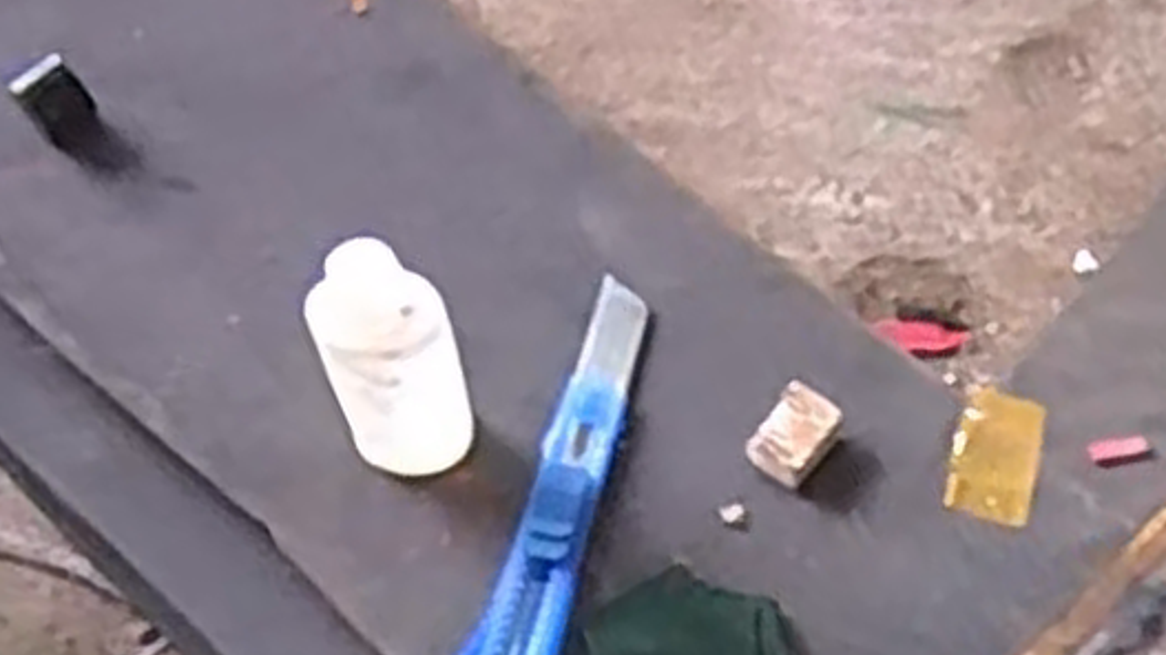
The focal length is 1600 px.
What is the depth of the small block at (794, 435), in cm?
51.8
